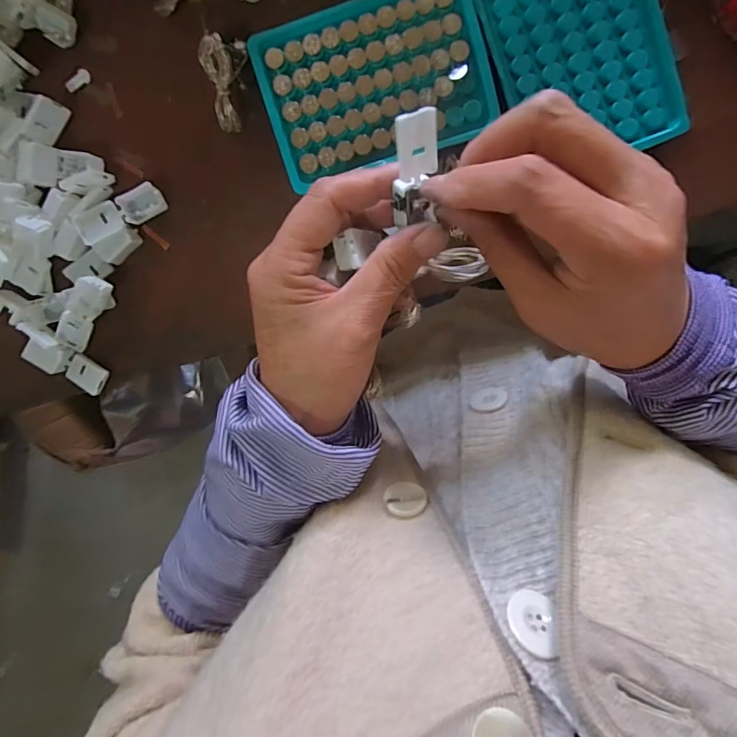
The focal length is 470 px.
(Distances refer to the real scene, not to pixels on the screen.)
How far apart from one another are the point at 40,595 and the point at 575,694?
5.780 feet

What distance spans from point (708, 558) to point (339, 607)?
0.491ft

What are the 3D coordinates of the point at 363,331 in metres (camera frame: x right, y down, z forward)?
(-0.002, -0.019, 0.211)

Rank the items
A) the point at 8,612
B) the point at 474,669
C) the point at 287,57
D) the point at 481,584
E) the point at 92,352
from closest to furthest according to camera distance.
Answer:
the point at 474,669
the point at 481,584
the point at 287,57
the point at 92,352
the point at 8,612

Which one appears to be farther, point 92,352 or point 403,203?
point 92,352

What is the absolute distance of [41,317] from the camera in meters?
0.324

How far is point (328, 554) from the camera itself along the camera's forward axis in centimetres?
23.2

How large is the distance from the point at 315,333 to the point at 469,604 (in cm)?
13.2

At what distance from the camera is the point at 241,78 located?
273mm

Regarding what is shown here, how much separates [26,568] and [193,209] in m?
1.533

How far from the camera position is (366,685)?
7.61 inches

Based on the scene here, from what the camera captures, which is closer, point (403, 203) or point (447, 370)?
point (403, 203)

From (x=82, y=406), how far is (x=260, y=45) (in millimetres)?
822

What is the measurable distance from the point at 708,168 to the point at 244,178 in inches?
11.78

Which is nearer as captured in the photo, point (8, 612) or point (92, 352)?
point (92, 352)

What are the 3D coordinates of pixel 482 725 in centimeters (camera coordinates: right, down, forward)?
(3.9, 11.8, 17.1)

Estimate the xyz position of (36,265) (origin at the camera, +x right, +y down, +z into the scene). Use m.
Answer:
(-0.217, -0.070, 0.306)

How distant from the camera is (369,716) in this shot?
0.610ft

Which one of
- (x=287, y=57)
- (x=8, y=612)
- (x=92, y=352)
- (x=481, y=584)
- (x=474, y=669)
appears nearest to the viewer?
(x=474, y=669)

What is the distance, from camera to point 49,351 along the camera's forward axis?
0.322 m

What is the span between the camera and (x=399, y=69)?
0.842 ft

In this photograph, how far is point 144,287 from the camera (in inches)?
12.77

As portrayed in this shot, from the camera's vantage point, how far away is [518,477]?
9.76 inches
